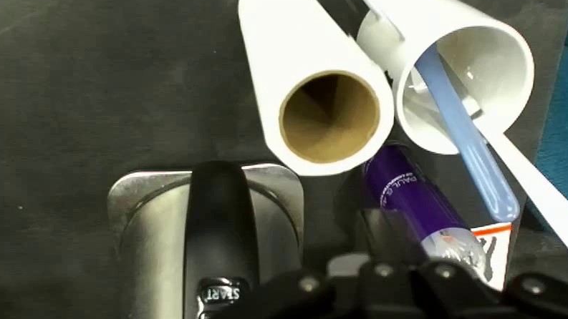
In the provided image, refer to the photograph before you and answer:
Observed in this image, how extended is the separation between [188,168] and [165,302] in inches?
5.18

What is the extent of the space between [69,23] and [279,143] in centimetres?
23.9

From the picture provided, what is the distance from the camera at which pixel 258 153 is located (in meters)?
0.45

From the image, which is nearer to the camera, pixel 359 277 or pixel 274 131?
pixel 359 277

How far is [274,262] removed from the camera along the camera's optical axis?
0.40 meters

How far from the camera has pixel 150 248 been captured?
1.279ft

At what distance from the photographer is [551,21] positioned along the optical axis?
42.4 centimetres

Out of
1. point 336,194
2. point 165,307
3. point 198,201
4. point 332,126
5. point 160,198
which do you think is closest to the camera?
point 332,126

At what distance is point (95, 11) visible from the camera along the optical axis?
0.37 m

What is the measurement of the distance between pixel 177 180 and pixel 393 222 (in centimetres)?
30.5

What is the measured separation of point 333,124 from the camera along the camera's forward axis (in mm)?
238

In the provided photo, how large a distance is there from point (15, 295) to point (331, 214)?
0.983 ft

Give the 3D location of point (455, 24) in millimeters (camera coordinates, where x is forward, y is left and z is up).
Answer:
(306, -98, 77)

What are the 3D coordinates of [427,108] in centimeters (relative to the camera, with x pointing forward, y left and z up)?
(37.6, -10.2, 3.6)

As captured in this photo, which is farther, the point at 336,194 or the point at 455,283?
the point at 336,194

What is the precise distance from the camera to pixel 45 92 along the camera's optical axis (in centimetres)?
39.6

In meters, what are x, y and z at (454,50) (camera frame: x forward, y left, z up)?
(0.382, -0.123, 0.078)

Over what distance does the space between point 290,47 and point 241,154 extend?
22.8 centimetres

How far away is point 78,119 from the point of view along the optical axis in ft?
1.34

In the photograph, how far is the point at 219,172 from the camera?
0.31 m

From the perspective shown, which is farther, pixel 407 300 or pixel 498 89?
pixel 498 89

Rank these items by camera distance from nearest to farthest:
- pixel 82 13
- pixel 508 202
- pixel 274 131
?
pixel 274 131 < pixel 508 202 < pixel 82 13

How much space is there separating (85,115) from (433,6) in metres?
0.26
